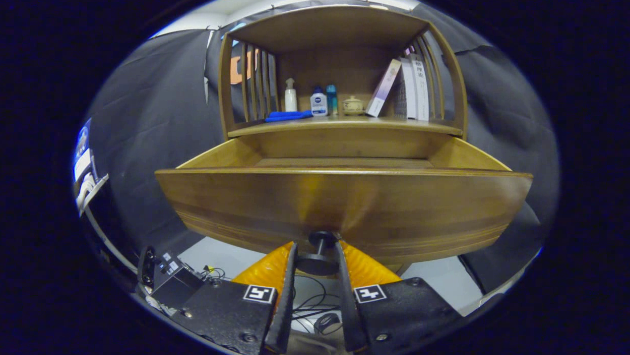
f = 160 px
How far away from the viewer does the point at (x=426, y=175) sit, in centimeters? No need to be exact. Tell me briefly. The point at (x=426, y=175) appears at a camera distance of 10 centimeters.
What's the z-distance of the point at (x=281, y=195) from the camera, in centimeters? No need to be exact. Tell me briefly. The camera sees the point at (x=281, y=195) at a depth of 14 centimeters.
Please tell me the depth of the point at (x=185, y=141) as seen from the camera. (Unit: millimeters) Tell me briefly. Measured from the camera, the point at (x=185, y=141) is 891 millimeters away.
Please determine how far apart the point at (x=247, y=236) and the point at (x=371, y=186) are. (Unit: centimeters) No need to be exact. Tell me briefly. The point at (x=371, y=186) lies at a distance from the point at (x=247, y=236) of about 16 centimeters.
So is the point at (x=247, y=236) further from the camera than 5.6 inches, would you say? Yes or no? yes
